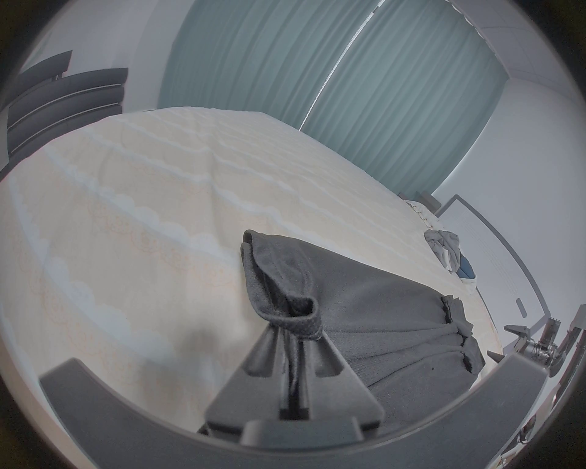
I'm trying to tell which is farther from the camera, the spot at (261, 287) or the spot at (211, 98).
spot at (211, 98)

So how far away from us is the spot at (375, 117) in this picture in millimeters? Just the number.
1132

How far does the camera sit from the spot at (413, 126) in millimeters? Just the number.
1098

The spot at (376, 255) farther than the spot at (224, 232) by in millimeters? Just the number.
113

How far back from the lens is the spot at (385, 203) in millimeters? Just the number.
618

